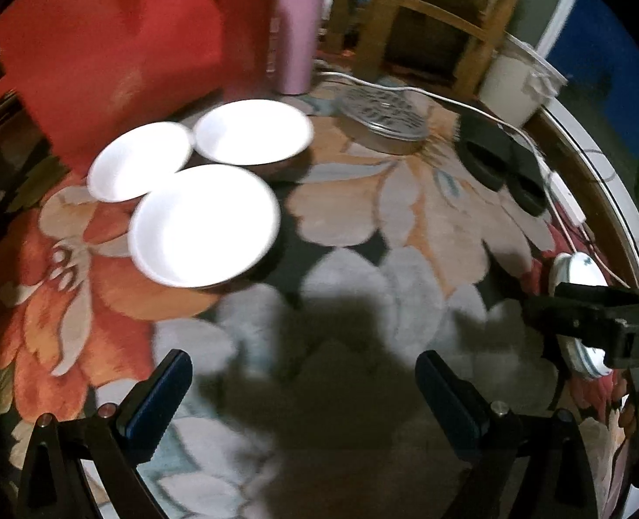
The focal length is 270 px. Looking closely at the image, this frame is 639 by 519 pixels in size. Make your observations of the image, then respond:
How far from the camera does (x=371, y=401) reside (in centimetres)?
18.9

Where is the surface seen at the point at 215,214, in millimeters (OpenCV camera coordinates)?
(-88, -39, 215)

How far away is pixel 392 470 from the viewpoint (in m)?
0.162

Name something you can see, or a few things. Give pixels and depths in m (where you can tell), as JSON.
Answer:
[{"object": "round perforated metal tin", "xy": [384, 123], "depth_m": 0.304}, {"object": "pink tumbler", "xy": [291, 42]}, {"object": "white bin", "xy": [519, 88]}, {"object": "red bag", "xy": [106, 60]}]

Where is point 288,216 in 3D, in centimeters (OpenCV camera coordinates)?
(-2.9, -4.2, 25.5)

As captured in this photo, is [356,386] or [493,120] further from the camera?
[493,120]

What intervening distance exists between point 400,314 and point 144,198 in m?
0.240

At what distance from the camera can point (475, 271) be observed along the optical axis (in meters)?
0.269

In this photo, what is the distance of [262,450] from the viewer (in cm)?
15.7

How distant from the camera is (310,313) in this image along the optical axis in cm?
21.5

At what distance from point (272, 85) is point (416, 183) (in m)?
0.280

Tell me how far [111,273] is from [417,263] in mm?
297

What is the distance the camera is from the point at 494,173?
0.357 meters

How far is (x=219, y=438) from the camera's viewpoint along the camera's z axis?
0.156 metres

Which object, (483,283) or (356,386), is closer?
(356,386)

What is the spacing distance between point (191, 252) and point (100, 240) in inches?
4.60

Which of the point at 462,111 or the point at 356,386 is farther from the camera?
the point at 462,111

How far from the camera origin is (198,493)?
0.128 metres
